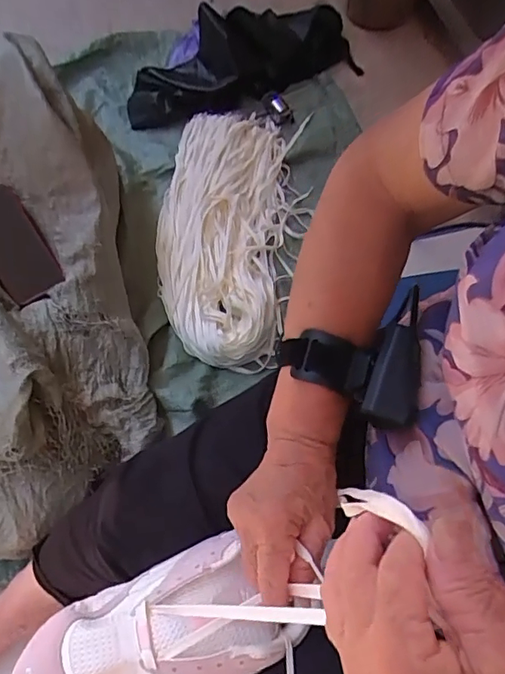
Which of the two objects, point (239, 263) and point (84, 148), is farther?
point (239, 263)

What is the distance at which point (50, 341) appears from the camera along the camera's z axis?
0.707 m

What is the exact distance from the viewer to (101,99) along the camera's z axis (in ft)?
3.802

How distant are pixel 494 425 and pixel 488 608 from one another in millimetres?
94

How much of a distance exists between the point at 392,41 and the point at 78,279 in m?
0.898

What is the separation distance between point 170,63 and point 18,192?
64.9 cm

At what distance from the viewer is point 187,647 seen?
0.347m

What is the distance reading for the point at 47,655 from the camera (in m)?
0.345

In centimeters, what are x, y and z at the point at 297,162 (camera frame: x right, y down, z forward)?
(8.8, -35.1, 105.6)

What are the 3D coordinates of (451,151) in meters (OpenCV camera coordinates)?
(0.108, -0.101, 0.290)

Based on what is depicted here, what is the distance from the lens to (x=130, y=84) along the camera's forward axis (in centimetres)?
117.5

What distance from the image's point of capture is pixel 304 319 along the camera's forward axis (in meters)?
0.356

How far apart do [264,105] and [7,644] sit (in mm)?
1074

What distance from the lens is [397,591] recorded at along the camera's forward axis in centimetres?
20.1

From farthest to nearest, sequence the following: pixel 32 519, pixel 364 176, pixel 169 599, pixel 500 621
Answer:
pixel 32 519 → pixel 169 599 → pixel 364 176 → pixel 500 621

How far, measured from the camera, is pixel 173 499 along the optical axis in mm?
435

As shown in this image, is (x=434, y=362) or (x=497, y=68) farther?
(x=434, y=362)

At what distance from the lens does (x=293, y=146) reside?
105.8 cm

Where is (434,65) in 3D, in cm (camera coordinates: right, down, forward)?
(40.6, -60.5, 120.0)

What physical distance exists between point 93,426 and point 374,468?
0.447 m

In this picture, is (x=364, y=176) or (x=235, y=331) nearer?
(x=364, y=176)

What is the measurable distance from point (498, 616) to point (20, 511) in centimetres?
61.1

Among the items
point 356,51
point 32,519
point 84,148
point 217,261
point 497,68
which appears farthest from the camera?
point 356,51
